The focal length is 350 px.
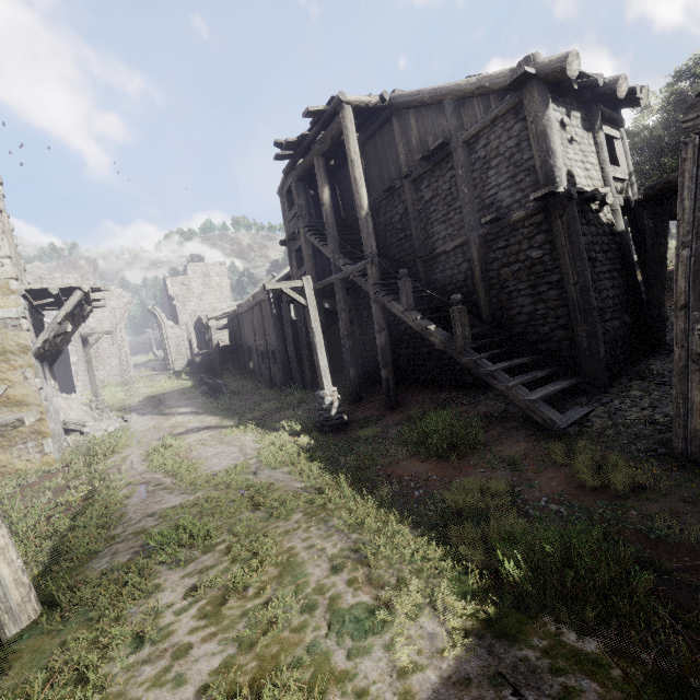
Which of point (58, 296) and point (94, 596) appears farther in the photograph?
point (58, 296)

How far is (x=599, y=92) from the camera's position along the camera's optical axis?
9461mm

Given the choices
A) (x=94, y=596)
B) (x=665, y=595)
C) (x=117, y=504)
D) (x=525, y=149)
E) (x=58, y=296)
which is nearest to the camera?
(x=665, y=595)

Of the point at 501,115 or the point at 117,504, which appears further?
the point at 501,115

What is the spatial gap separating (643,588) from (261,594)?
12.9 ft

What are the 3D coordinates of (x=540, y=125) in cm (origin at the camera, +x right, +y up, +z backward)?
(461, 542, -845)

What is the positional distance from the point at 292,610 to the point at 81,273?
1522 inches

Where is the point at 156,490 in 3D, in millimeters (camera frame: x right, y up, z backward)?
(-4438, -3231, -8047)

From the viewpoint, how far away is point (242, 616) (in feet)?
12.7

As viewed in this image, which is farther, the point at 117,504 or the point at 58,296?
the point at 58,296

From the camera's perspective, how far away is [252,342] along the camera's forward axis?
25.1 meters

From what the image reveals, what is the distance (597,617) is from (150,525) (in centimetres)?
673

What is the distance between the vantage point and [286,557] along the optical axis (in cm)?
469

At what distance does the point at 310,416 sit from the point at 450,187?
9097mm

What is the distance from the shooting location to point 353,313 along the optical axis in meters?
17.0

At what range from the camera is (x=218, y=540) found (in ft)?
18.1

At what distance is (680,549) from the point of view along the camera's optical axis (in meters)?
3.78

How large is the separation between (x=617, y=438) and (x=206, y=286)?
128ft

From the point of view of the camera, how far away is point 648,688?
2549mm

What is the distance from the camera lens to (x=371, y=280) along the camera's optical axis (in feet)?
38.6

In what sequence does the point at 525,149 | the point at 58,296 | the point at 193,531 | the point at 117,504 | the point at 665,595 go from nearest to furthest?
the point at 665,595 < the point at 193,531 < the point at 117,504 < the point at 525,149 < the point at 58,296

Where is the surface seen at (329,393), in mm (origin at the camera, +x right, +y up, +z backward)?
(-628, -1341, -10867)

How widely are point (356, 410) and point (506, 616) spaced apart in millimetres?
9620
